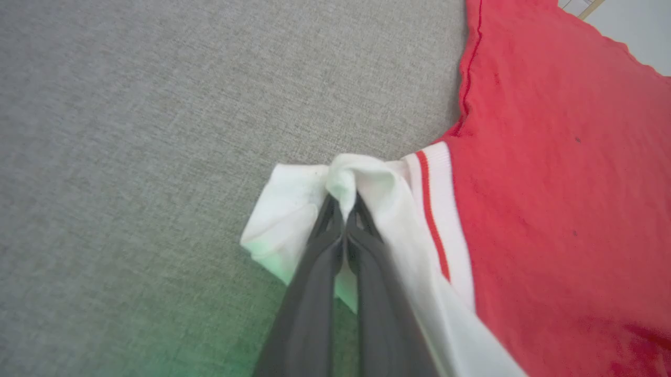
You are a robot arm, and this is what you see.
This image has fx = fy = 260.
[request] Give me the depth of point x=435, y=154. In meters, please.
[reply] The depth is 0.114 m.
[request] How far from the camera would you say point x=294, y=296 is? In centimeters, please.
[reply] The camera is 6.1 cm from point x=294, y=296.
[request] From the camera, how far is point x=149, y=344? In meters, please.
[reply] I'd say 0.079 m.
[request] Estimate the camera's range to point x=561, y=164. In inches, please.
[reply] Somewhere near 5.3 in.
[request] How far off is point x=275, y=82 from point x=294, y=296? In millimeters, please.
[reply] My estimate is 95 mm.
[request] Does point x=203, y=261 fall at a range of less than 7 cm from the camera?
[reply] no
